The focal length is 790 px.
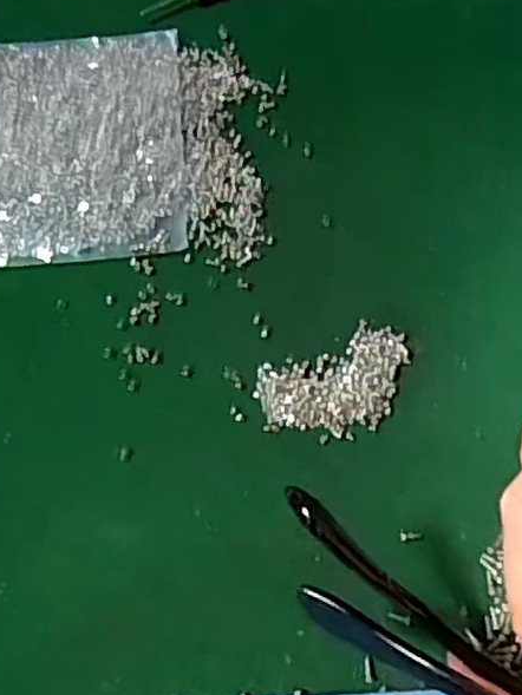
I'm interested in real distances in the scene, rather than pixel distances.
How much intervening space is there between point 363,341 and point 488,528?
0.061 m

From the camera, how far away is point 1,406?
222 millimetres

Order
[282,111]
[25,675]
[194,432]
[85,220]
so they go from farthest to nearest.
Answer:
1. [282,111]
2. [85,220]
3. [194,432]
4. [25,675]

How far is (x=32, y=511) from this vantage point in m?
0.211

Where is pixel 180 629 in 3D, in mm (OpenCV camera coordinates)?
(-20, 70, 198)

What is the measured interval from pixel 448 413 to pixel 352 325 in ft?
0.121

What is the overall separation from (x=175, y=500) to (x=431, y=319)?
0.091 meters

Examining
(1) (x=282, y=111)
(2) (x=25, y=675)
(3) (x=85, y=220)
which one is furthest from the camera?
(1) (x=282, y=111)

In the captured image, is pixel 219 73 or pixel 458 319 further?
pixel 219 73

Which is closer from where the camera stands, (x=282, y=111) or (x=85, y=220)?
(x=85, y=220)

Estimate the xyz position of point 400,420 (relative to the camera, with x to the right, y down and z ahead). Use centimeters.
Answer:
(3.9, 2.0, 22.1)

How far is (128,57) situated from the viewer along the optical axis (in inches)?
10.70

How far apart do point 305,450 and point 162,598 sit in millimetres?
54

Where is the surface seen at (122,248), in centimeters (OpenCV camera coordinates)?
(-4.3, -3.1, 24.0)

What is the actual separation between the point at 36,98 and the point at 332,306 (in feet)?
0.404

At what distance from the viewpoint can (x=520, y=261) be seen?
0.244 meters

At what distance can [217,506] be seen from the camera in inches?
8.29

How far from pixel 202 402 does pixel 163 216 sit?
6.3cm

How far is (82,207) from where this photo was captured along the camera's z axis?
9.61 inches

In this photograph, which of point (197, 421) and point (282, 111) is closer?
point (197, 421)

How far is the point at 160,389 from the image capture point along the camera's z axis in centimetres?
22.3

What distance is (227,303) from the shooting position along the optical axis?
0.774 feet

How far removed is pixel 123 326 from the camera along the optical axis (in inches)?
9.13
